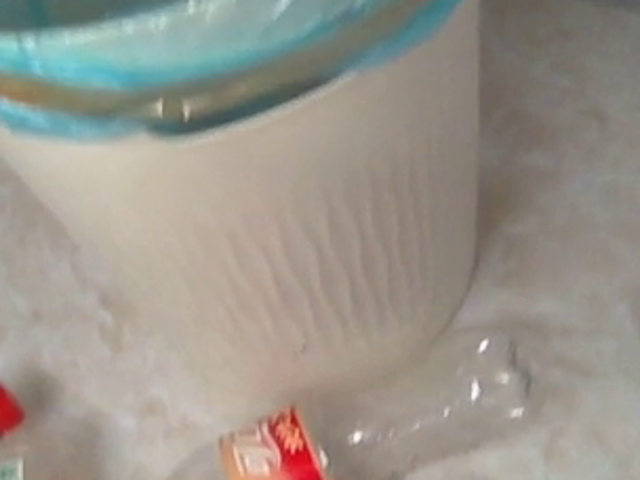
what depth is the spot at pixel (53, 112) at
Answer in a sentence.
It's roughly 10.6 inches from the lens.
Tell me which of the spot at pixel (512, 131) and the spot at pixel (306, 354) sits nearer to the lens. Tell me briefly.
The spot at pixel (306, 354).
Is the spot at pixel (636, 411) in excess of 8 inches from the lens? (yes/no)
Yes
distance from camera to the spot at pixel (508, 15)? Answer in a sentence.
The camera is 25.7 inches from the spot at pixel (508, 15).
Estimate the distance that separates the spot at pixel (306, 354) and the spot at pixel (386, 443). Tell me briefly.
Somewhere around 2.5 inches.
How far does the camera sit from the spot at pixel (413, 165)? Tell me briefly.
Estimated at 14.1 inches.
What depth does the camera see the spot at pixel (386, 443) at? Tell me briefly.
17.3 inches.
